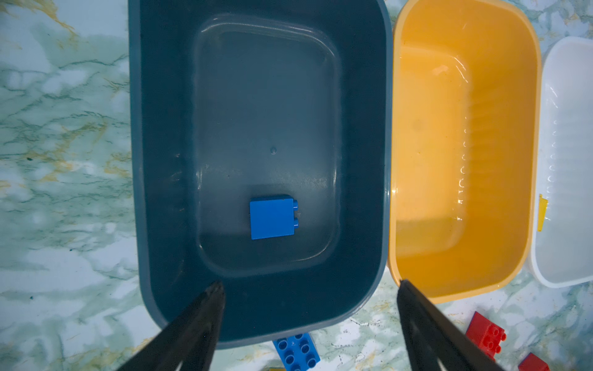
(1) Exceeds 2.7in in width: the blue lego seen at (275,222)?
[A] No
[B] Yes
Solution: A
